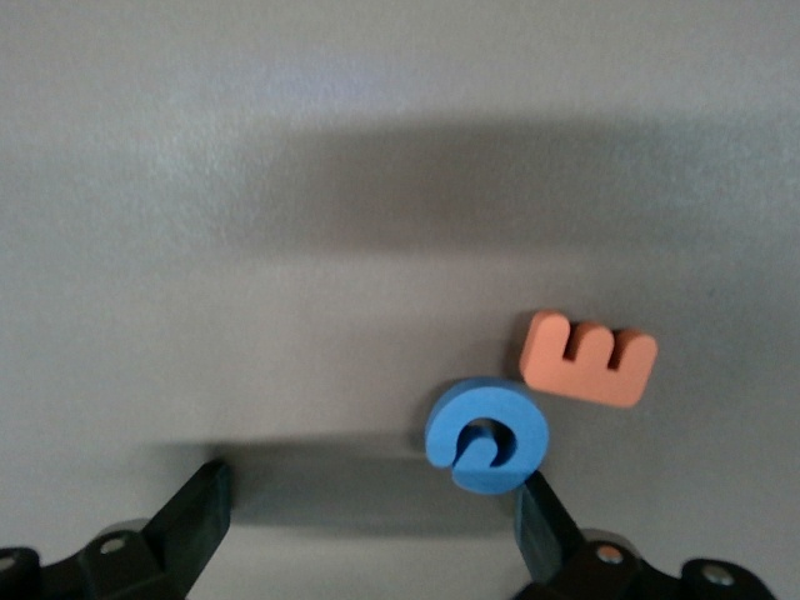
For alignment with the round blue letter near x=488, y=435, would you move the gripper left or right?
right
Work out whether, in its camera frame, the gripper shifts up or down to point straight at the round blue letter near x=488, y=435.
up
